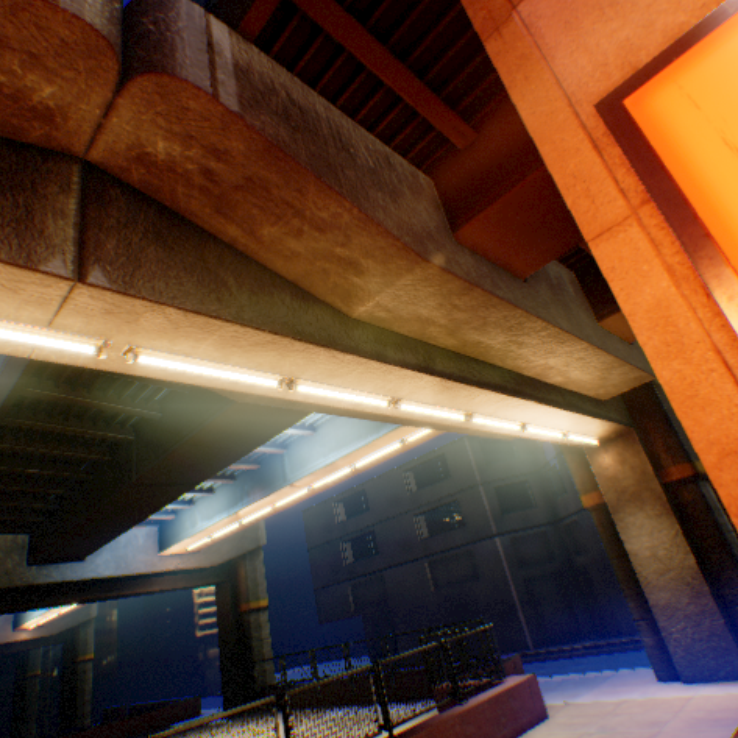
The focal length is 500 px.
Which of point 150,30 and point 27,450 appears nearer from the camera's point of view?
point 150,30

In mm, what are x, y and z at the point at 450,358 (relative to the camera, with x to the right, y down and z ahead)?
(1390, -202, 8658)

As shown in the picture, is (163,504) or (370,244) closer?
(370,244)

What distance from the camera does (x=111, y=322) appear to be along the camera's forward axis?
5.03 meters

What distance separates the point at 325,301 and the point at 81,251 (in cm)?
307

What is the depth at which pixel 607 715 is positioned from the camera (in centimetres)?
1140

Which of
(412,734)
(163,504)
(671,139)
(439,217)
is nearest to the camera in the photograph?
(671,139)

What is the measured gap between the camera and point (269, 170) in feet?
17.2

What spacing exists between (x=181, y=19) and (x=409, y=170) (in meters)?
3.50

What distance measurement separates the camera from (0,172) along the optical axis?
4.35 m

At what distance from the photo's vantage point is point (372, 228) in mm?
5863

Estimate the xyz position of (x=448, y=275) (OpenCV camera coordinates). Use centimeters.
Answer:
(106, -126, 669)

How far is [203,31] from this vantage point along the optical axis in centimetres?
505

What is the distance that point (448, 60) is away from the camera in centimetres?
654

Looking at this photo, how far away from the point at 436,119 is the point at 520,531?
26.7 m

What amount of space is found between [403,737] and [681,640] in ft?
26.1

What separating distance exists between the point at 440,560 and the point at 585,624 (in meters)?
8.53

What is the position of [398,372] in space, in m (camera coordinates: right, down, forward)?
(0.44, 0.04, 7.62)

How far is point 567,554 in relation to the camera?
28503 millimetres

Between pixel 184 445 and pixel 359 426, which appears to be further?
pixel 359 426

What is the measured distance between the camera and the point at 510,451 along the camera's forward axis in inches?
1248

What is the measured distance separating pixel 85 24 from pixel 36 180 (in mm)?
1455

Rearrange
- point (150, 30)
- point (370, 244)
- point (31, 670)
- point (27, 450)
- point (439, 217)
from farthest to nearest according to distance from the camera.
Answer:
point (31, 670)
point (27, 450)
point (439, 217)
point (370, 244)
point (150, 30)
